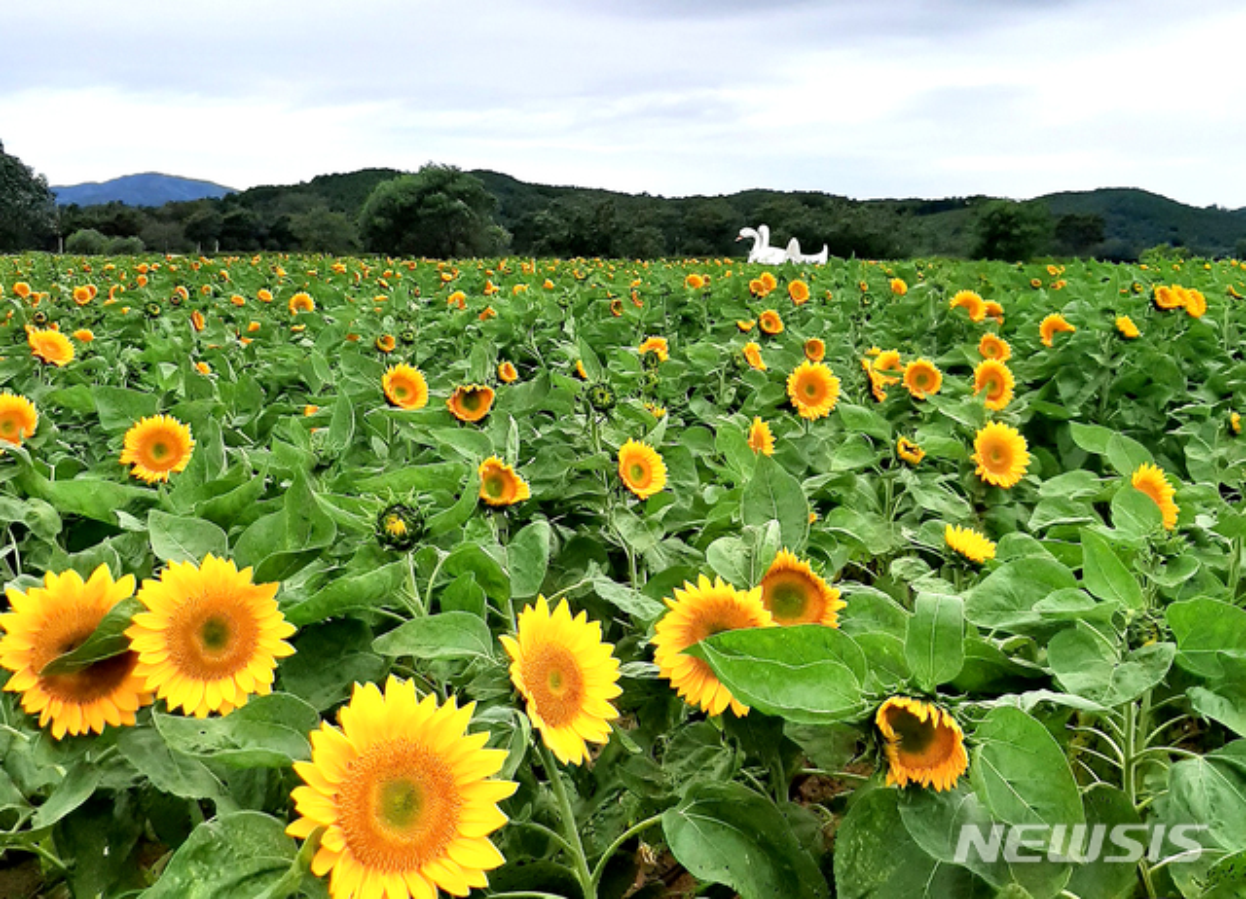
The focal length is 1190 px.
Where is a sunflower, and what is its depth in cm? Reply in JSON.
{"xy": [209, 635], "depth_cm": 120.2}
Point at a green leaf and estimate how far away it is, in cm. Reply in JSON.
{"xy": [791, 670], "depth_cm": 111.3}
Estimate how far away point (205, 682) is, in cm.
119.1
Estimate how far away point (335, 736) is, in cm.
104.7
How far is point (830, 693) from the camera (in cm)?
111.8
